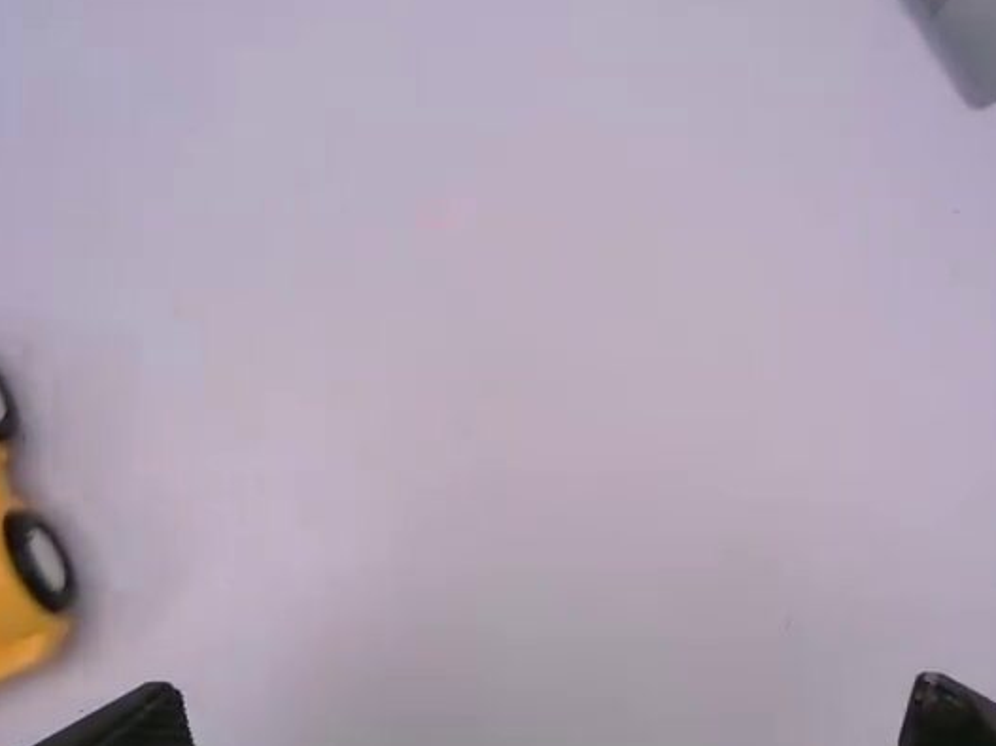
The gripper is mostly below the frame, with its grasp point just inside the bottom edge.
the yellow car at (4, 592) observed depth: 16.8 cm.
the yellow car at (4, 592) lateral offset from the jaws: Left: 12.4 cm.
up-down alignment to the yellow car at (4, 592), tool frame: Down: 3.0 cm.
